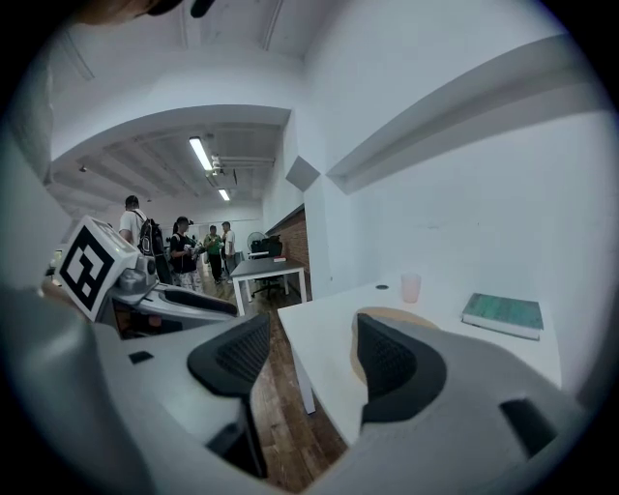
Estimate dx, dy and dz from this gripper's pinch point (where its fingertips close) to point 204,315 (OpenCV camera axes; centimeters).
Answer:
(-9.0, 1.4, 0.2)

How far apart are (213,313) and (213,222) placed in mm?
6393

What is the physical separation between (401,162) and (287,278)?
281.2 centimetres

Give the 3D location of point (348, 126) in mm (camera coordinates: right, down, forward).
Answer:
(207, -630, 650)

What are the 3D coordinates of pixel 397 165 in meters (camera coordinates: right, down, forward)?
(0.422, -0.375, 0.599)

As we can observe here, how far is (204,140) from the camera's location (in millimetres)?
2105

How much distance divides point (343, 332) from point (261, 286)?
10.301 ft

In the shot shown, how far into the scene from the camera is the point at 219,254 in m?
3.787

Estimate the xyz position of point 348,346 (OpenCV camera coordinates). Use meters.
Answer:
(0.099, 0.267, 0.321)

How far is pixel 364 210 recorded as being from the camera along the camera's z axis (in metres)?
0.861

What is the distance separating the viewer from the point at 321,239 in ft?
3.448

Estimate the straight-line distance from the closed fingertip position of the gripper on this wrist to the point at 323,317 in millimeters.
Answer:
437

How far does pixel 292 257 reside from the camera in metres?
2.659

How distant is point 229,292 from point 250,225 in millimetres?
3210

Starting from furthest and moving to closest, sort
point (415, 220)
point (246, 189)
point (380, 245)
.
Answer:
point (246, 189)
point (380, 245)
point (415, 220)

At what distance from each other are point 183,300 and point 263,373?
1240mm

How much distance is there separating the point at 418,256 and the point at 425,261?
39mm

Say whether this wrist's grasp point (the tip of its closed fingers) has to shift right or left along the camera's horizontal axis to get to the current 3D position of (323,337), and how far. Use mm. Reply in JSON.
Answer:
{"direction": "right", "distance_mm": 45}

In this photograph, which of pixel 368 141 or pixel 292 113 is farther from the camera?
pixel 292 113

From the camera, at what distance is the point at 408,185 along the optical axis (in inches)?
22.23

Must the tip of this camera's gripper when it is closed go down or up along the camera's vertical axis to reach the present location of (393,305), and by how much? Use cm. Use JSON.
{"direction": "down", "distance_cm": 18.8}

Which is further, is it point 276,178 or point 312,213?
point 276,178

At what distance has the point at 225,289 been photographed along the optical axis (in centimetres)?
322.6

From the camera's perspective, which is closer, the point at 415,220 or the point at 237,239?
the point at 415,220

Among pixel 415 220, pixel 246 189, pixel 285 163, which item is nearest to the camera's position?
pixel 415 220

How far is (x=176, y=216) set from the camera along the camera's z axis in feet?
15.615

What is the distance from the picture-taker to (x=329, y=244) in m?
0.962
